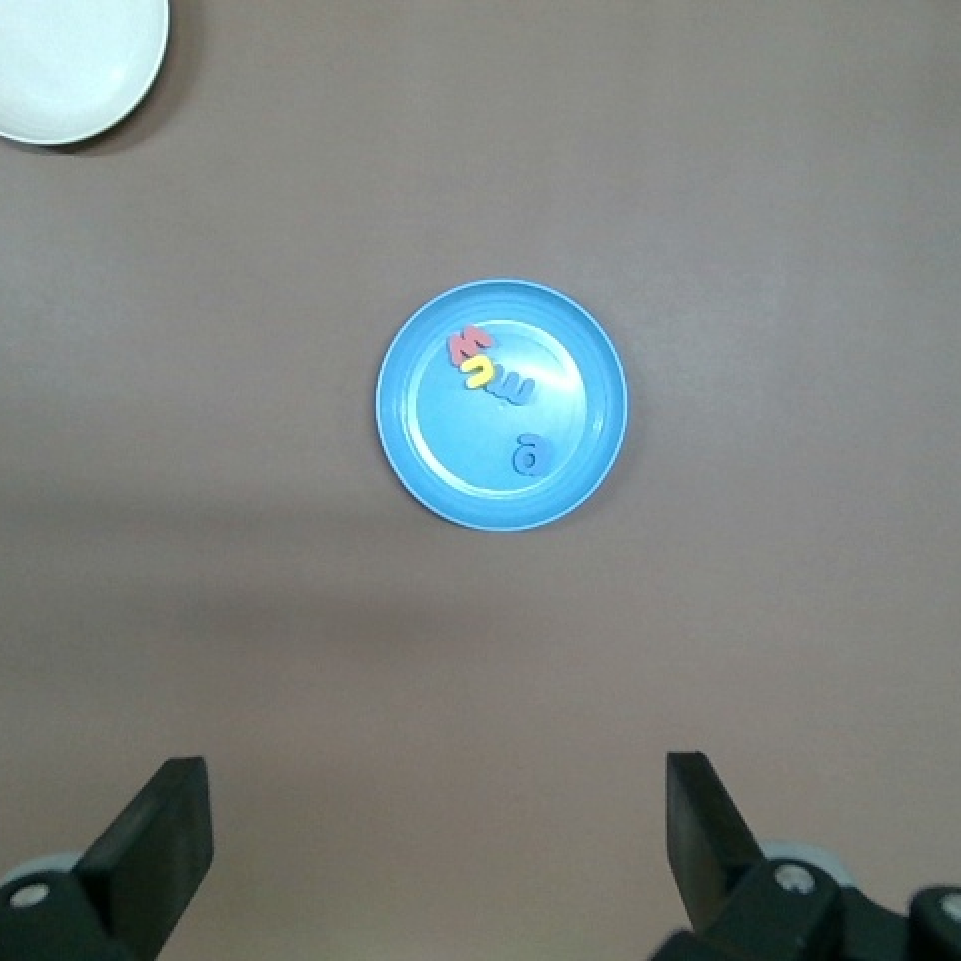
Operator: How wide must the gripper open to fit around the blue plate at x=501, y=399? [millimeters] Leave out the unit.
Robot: 199
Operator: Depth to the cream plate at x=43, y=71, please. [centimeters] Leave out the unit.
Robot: 60.6
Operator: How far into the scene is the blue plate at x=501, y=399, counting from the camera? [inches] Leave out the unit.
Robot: 24.8
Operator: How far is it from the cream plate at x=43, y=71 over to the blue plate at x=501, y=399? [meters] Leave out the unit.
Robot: 0.446
